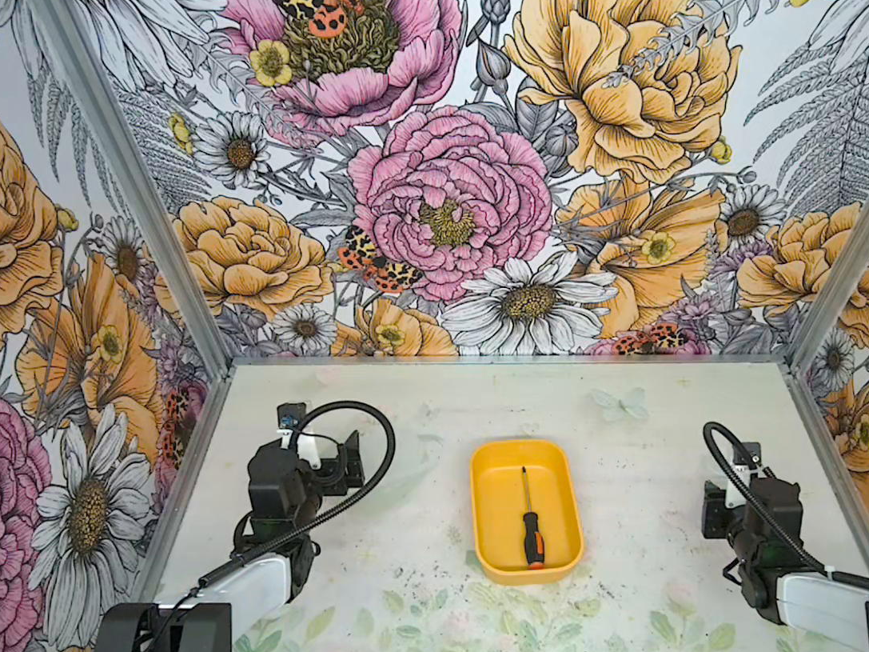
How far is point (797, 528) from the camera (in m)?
0.717
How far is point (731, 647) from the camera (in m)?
0.872
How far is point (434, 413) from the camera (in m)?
1.158
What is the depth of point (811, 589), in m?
0.624
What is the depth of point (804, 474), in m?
1.082
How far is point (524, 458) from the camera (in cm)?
109.2
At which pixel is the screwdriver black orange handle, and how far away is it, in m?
(534, 552), 0.930 m
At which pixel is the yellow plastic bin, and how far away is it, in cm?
(501, 497), 104.4 cm
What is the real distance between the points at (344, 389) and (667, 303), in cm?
65.5
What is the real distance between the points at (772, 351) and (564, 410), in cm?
48.7
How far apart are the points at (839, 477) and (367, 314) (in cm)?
93.9
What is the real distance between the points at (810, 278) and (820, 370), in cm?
19.4
